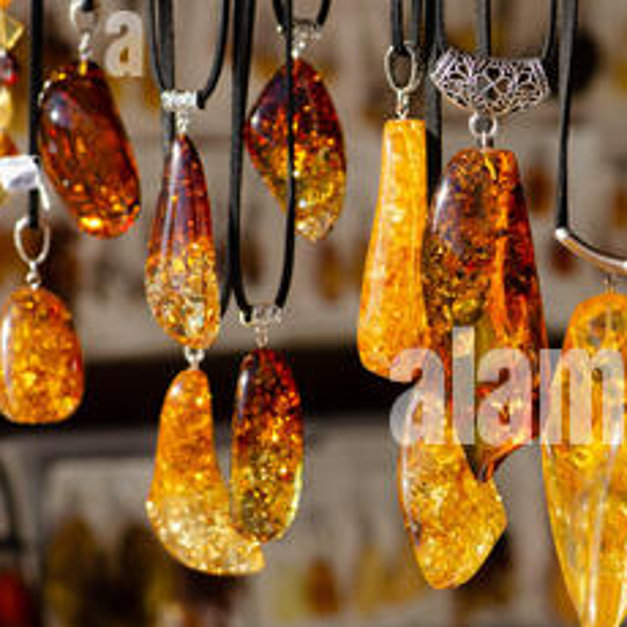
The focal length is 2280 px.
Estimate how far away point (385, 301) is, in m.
0.430
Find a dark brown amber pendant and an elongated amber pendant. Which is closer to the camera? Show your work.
Dark brown amber pendant: at (88, 151), depth ≈ 44.2 cm
Elongated amber pendant: at (606, 459), depth ≈ 39.3 cm
Compare the depths: 39.3 < 44.2
Closer: elongated amber pendant
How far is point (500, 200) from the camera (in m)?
0.392
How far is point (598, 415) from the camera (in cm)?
39.3
